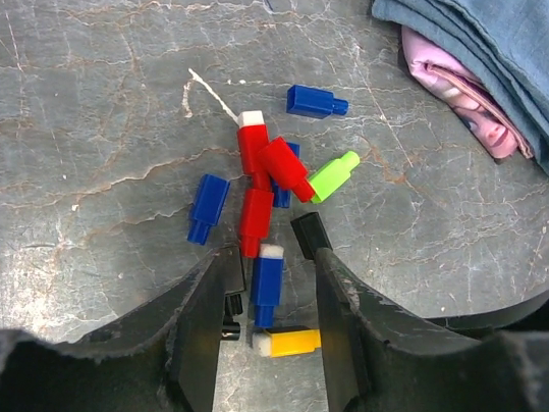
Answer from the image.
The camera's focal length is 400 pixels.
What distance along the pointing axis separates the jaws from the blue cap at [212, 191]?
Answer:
46 millimetres
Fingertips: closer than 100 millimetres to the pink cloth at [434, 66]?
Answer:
no
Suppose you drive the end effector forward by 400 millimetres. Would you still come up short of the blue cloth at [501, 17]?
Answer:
no
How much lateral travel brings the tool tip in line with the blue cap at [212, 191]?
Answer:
28 millimetres left
